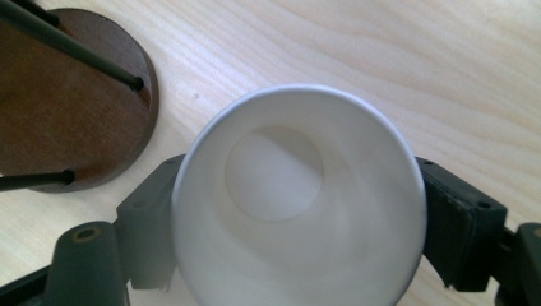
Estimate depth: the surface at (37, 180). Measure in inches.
5 inches
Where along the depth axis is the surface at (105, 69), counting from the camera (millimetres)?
123 millimetres
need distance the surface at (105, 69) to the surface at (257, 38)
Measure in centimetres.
8 centimetres
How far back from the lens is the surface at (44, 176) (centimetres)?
13 centimetres
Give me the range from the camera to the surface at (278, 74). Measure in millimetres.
162 millimetres
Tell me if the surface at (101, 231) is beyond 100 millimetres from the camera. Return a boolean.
false
